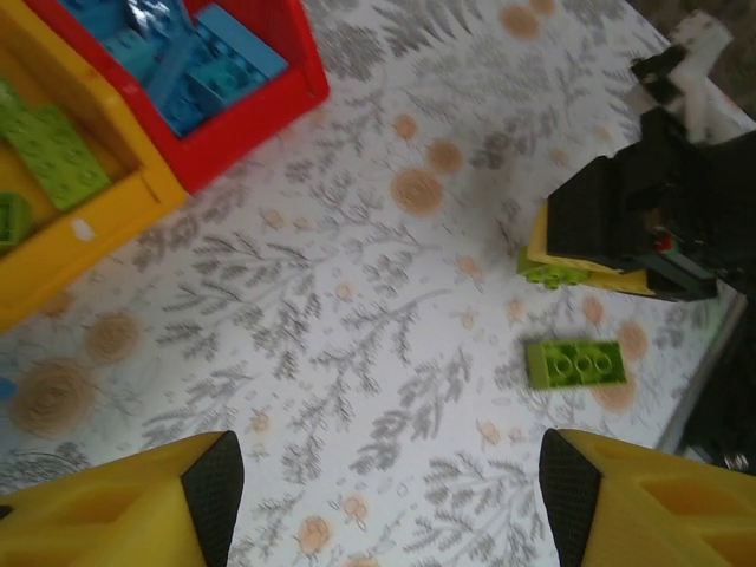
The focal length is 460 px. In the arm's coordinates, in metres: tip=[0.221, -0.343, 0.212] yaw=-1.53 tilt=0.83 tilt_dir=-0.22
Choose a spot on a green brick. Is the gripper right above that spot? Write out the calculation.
Green brick: at (43, 136)
Where the gripper would land: (303, 450)
Gap right in the image ≈ -0.159 m
Gap up in the image ≈ 0.172 m
Image right, in the arm's axes = (cos(yaw), sin(yaw)) = (cos(-1.53), sin(-1.53)) = (0.041, -0.999)
Image up, in the arm's axes = (-sin(yaw), cos(yaw)) = (0.999, 0.041)
Move = gap right · image right + gap up · image up = -0.159 · (0.041, -0.999) + 0.172 · (0.999, 0.041) = (0.165, 0.166) m
Target = tip + move = (0.221, -0.343) + (0.165, 0.166) = (0.386, -0.177) m
Length of the move = √(0.165² + 0.166²) = 0.234 m
Lined up (within 0.02 m)? 0.234 ≥ 0.02, so no
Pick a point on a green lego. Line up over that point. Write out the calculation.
Green lego: at (558, 363)
Where the gripper would land: (303, 450)
Gap right in the image ≈ 0.169 m
Gap up in the image ≈ 0.053 m
Image right, in the arm's axes = (cos(yaw), sin(yaw)) = (cos(-1.53), sin(-1.53)) = (0.041, -0.999)
Image up, in the arm's axes = (-sin(yaw), cos(yaw)) = (0.999, 0.041)
Move = gap right · image right + gap up · image up = 0.169 · (0.041, -0.999) + 0.053 · (0.999, 0.041) = (0.060, -0.167) m
Target = tip + move = (0.221, -0.343) + (0.060, -0.167) = (0.281, -0.510) m
Length of the move = √(0.060² + (-0.167)²) = 0.177 m
Already lined up (within 0.02 m)? 0.177 ≥ 0.02, so no
